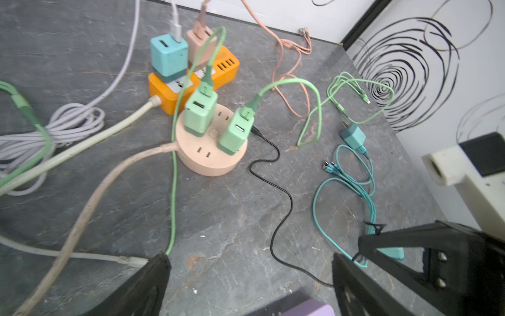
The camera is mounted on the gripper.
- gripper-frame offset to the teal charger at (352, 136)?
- right: 23.2 centimeters, then down: 4.4 centimeters, then forward: 31.1 centimeters
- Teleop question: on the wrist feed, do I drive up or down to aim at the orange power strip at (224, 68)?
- up
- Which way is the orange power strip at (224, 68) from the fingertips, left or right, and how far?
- left: 4.2 centimeters
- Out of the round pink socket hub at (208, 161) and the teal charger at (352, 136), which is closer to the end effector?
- the round pink socket hub
